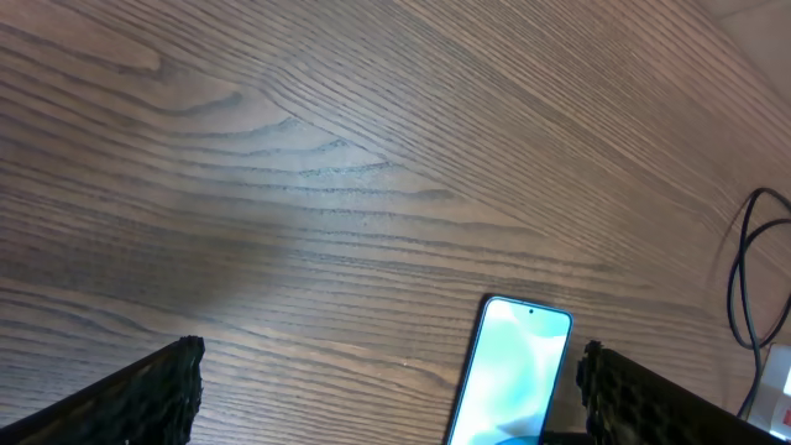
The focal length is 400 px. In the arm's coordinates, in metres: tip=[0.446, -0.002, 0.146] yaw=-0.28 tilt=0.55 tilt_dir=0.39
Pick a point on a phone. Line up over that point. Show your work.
Phone: at (523, 329)
Where the gripper would land: (279, 251)
Gap right in the image ≈ 0.180 m
Gap up in the image ≈ -0.073 m
Image right, in the arm's axes = (cos(yaw), sin(yaw)) = (cos(-0.28), sin(-0.28)) = (0.961, -0.276)
Image up, in the arm's axes = (-sin(yaw), cos(yaw)) = (0.276, 0.961)
Move = gap right × image right + gap up × image up = 0.180 × (0.961, -0.276) + (-0.073) × (0.276, 0.961) = (0.153, -0.120) m
Target = tip + move = (0.446, -0.002) + (0.153, -0.120) = (0.599, -0.122) m
Distance to move = √(0.153² + (-0.120)²) = 0.194 m
Lined up to begin with (within 0.02 m)? 0.194 ≥ 0.02, so no
